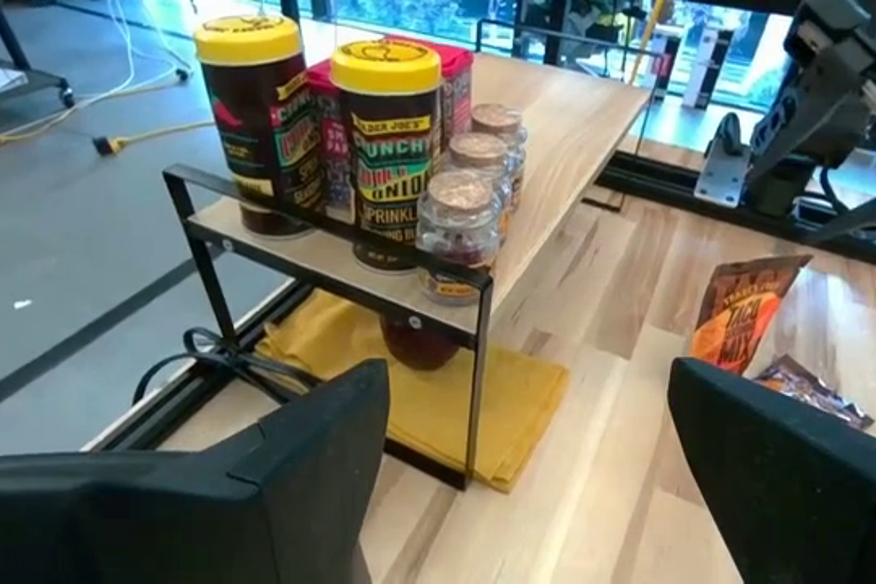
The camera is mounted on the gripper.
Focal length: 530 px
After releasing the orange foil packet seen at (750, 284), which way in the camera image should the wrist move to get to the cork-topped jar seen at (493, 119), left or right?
left
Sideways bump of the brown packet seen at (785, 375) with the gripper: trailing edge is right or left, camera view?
left
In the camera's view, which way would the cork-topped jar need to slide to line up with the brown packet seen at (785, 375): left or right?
right
